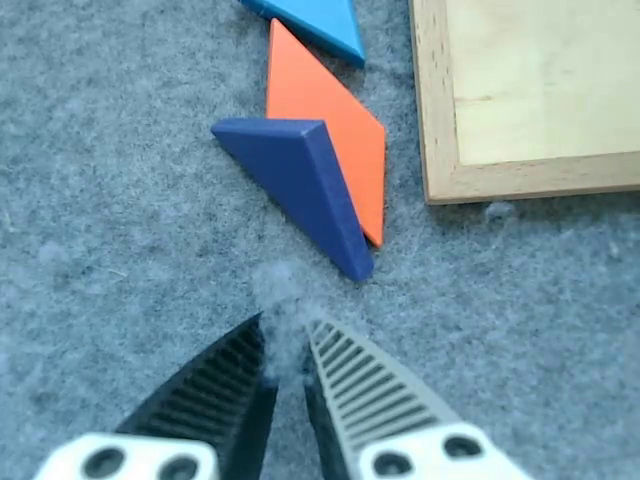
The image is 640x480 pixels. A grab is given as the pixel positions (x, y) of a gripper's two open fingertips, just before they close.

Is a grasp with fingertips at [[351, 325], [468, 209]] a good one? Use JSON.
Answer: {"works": false, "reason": "misses"}

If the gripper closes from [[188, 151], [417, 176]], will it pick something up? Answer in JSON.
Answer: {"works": false, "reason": "slips"}

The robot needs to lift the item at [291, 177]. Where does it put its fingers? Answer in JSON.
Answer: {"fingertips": [[256, 211], [354, 118]]}

